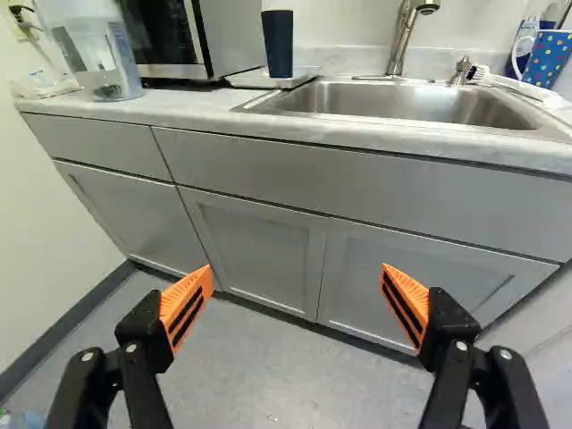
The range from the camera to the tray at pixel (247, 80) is 0.633 meters.
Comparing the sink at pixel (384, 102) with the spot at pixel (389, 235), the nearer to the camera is the spot at pixel (389, 235).
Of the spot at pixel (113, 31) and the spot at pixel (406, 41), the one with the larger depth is the spot at pixel (406, 41).
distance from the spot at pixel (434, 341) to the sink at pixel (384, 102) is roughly 0.809 meters
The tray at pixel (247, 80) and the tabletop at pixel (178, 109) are 0.256 meters apart.
